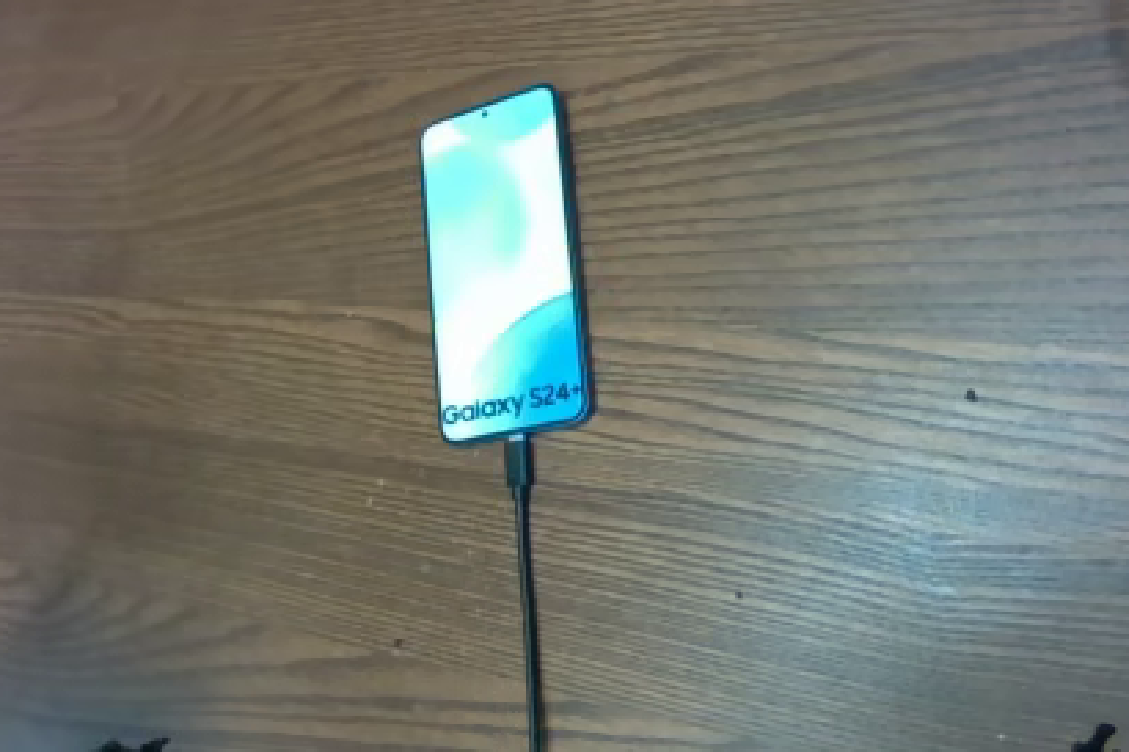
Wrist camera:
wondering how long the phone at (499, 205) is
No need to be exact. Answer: From one end to the other, the phone at (499, 205) is roughly 16 centimetres.
